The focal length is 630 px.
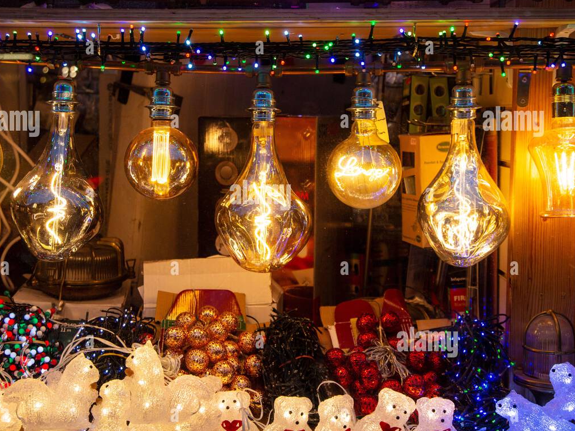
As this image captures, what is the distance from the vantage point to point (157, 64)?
173 centimetres

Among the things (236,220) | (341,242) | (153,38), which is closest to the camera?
(236,220)

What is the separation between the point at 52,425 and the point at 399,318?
3.99 ft

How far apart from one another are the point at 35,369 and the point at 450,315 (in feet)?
5.47

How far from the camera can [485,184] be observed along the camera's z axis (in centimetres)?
161

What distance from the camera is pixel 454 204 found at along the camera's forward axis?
160 centimetres

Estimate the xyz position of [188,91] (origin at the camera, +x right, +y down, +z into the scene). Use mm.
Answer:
(-462, -581, 2952)

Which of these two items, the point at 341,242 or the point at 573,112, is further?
the point at 341,242

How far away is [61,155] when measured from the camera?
5.30 ft

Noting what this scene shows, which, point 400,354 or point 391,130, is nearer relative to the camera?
point 400,354

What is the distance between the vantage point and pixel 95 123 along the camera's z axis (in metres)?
3.04

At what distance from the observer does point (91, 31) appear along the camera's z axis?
178cm

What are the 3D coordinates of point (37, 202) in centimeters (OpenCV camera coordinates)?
(-63, -3, 157)

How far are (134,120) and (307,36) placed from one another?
142cm

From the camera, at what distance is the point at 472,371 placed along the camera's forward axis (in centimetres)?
203

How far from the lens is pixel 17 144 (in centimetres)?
302

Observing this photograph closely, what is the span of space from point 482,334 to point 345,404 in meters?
0.63

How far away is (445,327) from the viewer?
7.74ft

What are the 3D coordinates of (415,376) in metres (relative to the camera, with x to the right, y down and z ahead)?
(0.40, 0.51, 2.01)

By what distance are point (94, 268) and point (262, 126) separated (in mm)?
1311

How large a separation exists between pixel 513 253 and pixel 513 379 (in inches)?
18.2

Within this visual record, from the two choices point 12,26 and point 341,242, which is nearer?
point 12,26

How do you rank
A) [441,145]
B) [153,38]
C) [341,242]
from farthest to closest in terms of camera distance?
[341,242]
[441,145]
[153,38]
